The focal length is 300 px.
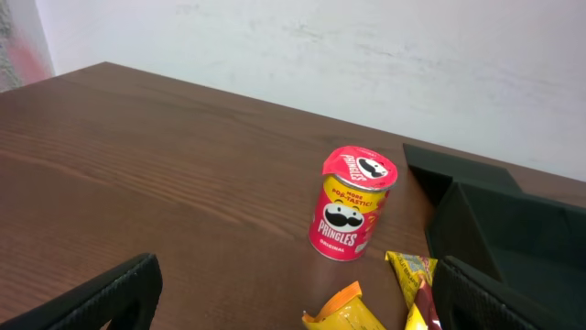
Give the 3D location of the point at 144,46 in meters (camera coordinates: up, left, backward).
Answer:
(0.264, 0.335, -0.653)

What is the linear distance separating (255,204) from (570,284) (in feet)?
1.237

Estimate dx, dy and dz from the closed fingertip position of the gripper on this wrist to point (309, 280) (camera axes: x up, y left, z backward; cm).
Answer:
(-7.7, -1.5, -19.3)

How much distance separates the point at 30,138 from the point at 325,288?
422 millimetres

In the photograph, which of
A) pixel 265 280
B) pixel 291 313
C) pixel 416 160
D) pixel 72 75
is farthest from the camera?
pixel 72 75

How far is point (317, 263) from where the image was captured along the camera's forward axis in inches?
12.03

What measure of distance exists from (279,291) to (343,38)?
1.540ft

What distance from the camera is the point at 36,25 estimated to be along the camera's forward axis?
2.205 ft

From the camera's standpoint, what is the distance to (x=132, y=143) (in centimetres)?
42.0

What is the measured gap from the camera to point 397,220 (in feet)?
1.265

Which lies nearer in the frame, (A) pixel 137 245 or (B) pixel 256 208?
(A) pixel 137 245

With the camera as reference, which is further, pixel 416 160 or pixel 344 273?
pixel 416 160

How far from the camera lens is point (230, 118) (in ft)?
1.767

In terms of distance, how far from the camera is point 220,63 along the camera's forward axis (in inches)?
25.11

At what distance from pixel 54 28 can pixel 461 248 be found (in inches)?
35.70

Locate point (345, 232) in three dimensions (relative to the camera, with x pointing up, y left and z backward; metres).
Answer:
(-0.065, -0.049, -0.288)

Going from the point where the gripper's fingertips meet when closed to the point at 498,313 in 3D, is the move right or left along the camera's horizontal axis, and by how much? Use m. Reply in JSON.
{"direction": "right", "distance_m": 0.046}

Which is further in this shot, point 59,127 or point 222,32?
point 222,32

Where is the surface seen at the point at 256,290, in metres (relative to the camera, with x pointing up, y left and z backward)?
(-0.113, 0.035, -0.269)

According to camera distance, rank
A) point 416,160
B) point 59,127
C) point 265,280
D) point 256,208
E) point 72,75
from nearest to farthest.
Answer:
1. point 265,280
2. point 256,208
3. point 59,127
4. point 416,160
5. point 72,75

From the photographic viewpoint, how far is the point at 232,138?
0.481 meters

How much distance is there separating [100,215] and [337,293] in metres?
0.251

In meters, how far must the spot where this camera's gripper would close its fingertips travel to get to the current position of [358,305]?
0.180

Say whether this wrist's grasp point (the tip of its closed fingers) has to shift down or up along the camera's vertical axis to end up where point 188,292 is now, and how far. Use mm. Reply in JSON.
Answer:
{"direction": "down", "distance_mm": 76}

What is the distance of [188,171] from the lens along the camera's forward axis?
1.285ft

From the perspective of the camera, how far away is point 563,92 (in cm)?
52.4

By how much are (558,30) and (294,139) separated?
0.469 metres
